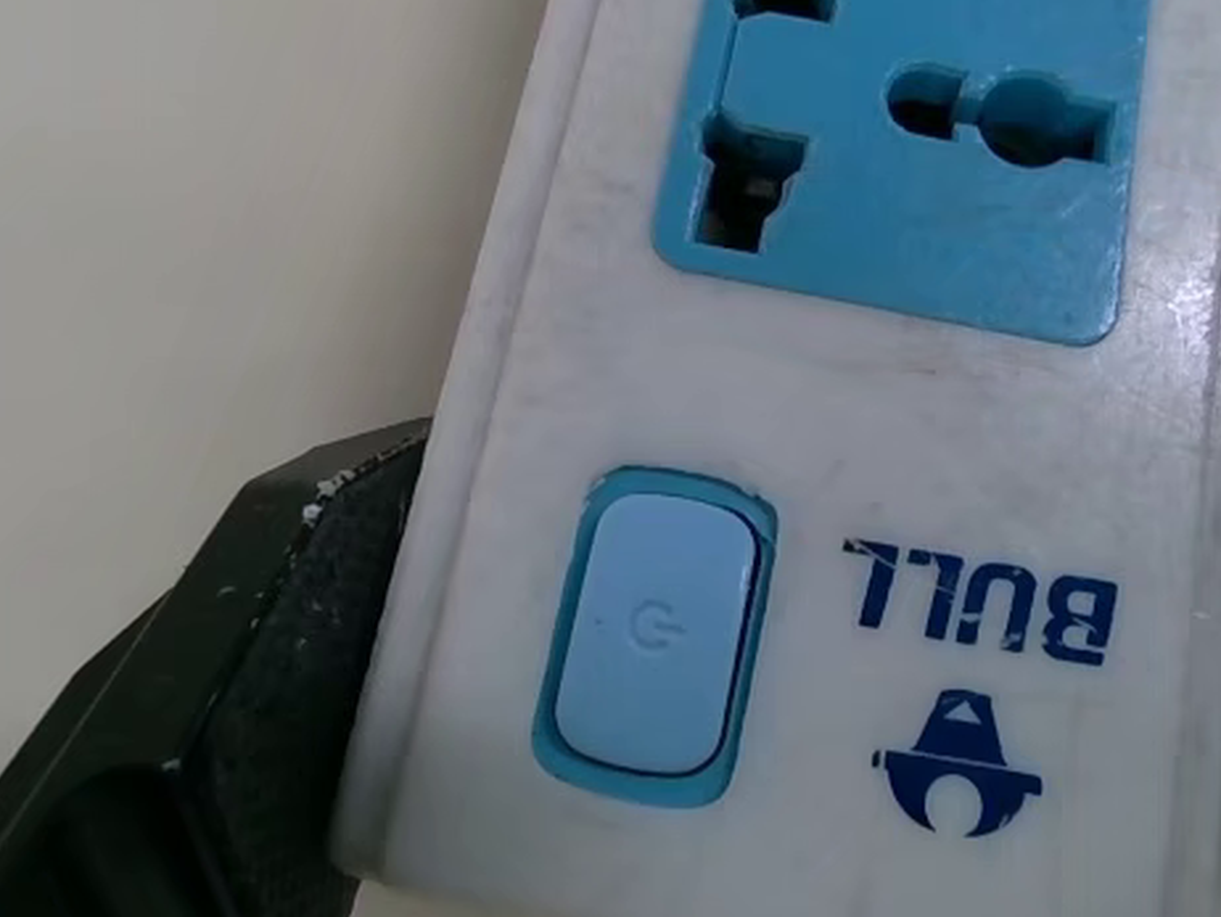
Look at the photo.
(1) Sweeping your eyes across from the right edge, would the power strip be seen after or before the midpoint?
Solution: Before.
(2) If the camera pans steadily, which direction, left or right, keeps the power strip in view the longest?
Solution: Right.
